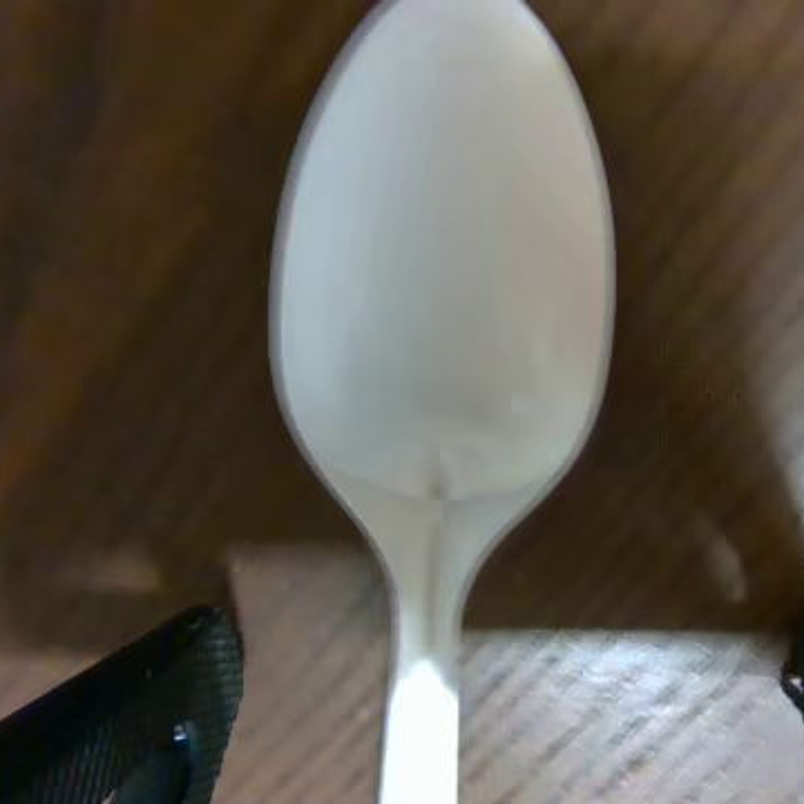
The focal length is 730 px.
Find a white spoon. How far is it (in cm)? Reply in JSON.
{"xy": [445, 289], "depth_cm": 8.3}
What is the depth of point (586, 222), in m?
0.080
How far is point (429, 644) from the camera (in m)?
0.098
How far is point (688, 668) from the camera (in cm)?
9.8
